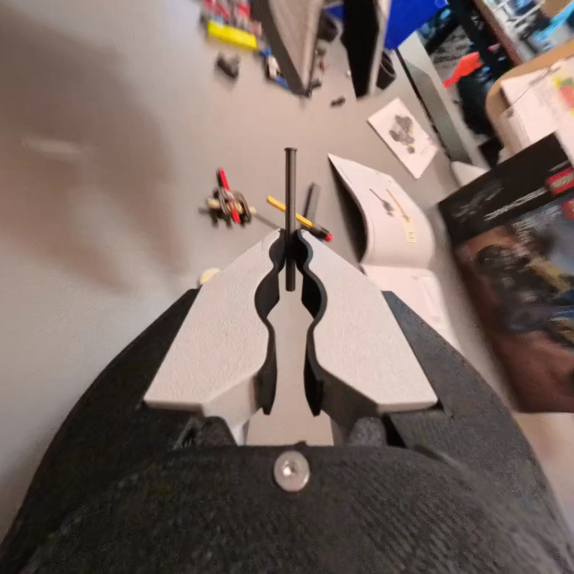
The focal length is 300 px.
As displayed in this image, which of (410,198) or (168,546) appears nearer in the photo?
(168,546)

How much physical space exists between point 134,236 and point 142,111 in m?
0.10

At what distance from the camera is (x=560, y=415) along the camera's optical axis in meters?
0.37

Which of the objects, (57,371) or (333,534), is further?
(57,371)

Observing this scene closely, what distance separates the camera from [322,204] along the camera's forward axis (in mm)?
277

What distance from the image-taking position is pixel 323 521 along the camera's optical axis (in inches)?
1.88

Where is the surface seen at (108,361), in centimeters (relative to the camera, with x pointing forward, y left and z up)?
(15.2, 8.7, -3.5)

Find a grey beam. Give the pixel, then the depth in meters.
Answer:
(313,200), 0.261 meters

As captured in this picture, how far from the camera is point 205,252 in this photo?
198mm

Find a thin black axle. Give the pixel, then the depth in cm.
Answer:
(289, 195), 13.2 cm

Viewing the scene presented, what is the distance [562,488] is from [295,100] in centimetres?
48.1

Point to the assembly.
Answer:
(228, 205)

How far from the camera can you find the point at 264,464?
0.05 m

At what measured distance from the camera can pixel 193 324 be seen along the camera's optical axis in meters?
0.08

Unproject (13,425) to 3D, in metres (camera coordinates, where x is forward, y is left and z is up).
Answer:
(0.129, 0.110, -0.054)

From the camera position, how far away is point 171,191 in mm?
198

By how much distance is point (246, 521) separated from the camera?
4.8 centimetres

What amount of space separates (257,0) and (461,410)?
4.71 inches

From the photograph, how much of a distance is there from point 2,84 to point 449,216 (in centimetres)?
43.0
